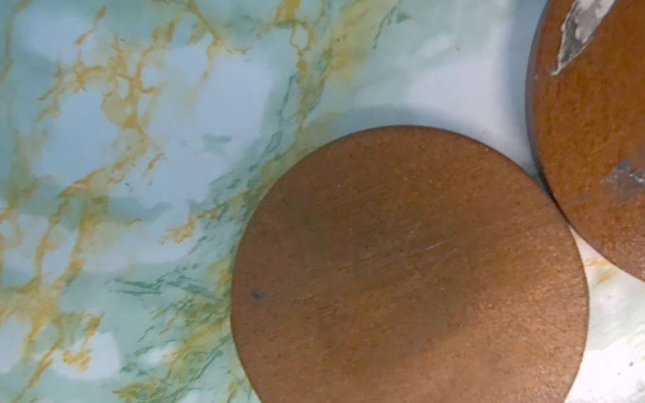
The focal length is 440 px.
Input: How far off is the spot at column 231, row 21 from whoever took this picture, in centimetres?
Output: I'd estimate 14.3 centimetres.
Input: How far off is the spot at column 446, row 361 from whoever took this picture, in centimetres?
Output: I'd estimate 13.1 centimetres.
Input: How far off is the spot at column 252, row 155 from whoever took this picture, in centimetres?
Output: I'd estimate 14.8 centimetres.
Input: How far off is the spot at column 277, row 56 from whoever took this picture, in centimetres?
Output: I'd estimate 14.1 centimetres.
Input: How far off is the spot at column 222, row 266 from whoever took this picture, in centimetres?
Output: I'd estimate 15.8 centimetres.
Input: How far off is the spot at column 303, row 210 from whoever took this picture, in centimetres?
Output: I'd estimate 13.6 centimetres.
